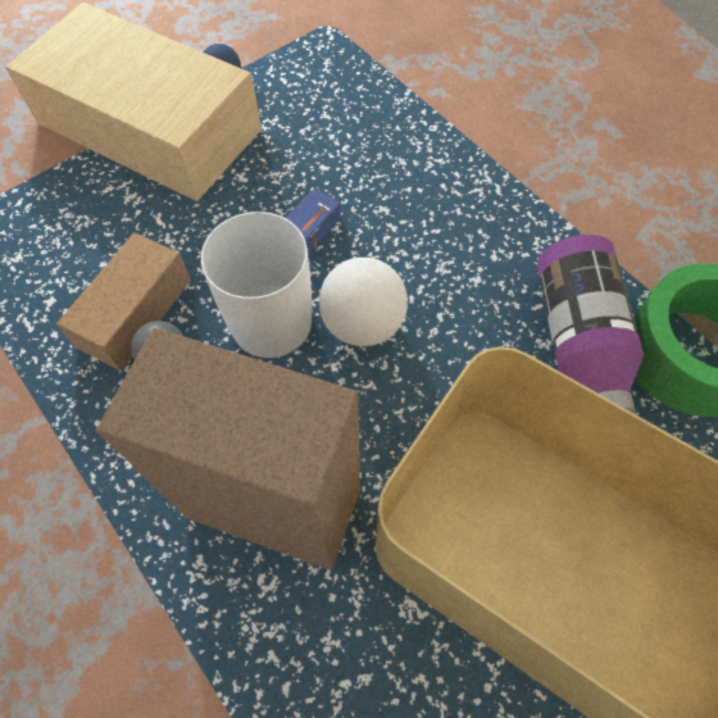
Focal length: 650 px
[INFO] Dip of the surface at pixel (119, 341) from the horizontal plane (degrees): 90°
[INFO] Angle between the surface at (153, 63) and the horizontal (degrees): 0°
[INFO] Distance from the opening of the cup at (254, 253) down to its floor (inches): 3.4 inches
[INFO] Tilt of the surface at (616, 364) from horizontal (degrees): 32°
